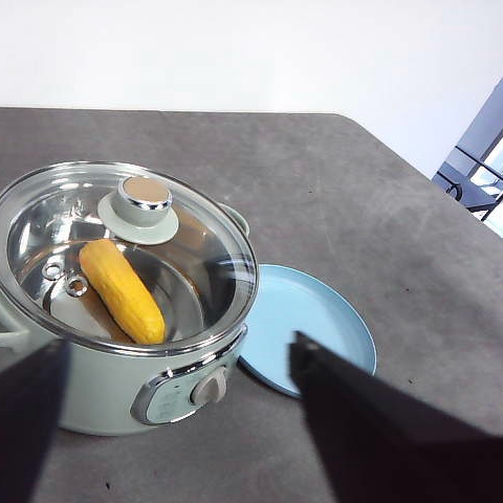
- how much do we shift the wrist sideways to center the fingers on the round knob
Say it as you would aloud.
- left: three centimetres
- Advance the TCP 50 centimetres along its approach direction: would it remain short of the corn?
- no
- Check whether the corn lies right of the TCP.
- no
